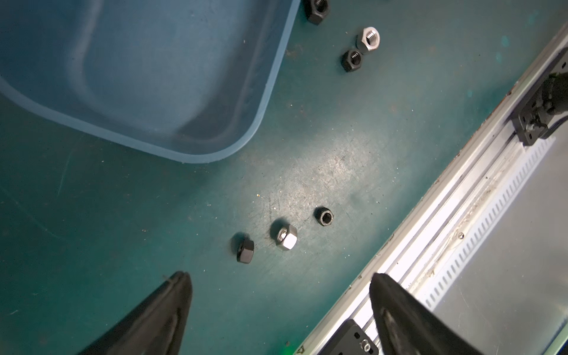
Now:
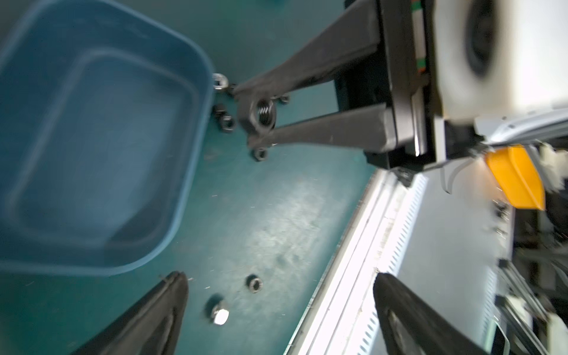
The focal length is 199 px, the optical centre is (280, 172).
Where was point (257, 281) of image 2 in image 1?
[328, 214]
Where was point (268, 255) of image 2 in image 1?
[341, 189]
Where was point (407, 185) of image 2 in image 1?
[526, 142]
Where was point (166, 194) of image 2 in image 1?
[238, 90]
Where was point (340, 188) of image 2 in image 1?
[439, 128]
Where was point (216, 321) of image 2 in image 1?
[285, 244]
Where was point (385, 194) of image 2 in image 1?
[493, 149]
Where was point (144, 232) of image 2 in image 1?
[213, 132]
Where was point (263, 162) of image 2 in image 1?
[354, 72]
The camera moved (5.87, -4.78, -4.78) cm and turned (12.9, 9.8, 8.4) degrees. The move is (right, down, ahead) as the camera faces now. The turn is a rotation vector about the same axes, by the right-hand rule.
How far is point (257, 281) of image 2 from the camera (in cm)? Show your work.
Same point in image 1: (328, 214)
Lens distortion: small, but non-square pixels can throw off triangulation
Depth by eye ≈ 27.6 cm
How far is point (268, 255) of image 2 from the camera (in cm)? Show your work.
Same point in image 1: (341, 189)
Lens distortion: small
Corrected for the turn = (341, 189) rotated by (-12.9, -9.8, -8.4) degrees = (312, 227)
Parallax in x = 312 − 268 = 44 px
Pixels from centre = 312 − 280 = 32 px
Depth = (focal length × move right − pixels from centre × move ahead) / parallax = (199 × 5.87 − 32 × (-4.78)) / 44 = (1168.13 − (-152.96)) / 44 = 1321.09 / 44 = 30.0 cm
